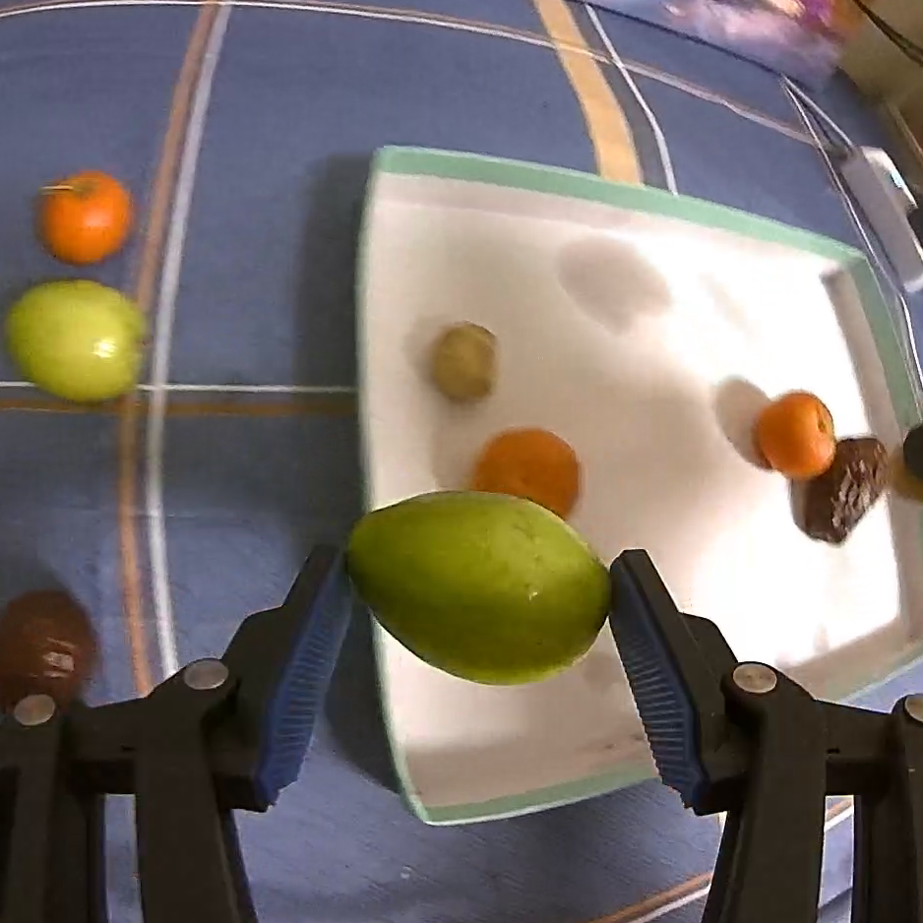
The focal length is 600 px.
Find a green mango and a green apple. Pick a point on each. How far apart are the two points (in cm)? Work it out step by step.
Green mango: pixel (487, 584), depth: about 10.7 cm
Green apple: pixel (77, 335), depth: about 15.5 cm
Difference in the image plane: about 13.4 cm
Depth difference = 15.5 - 10.7 = 4.8 cm
Straight-line distance = sqrt(difference in the image plane^2 + depth difference^2) = sqrt(13.4^2 + 4.8^2) = 14.2 cm
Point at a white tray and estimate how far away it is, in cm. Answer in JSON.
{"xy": [646, 317], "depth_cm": 26.3}
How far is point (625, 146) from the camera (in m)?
0.298
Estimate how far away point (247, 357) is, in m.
0.203
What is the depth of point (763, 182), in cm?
34.1
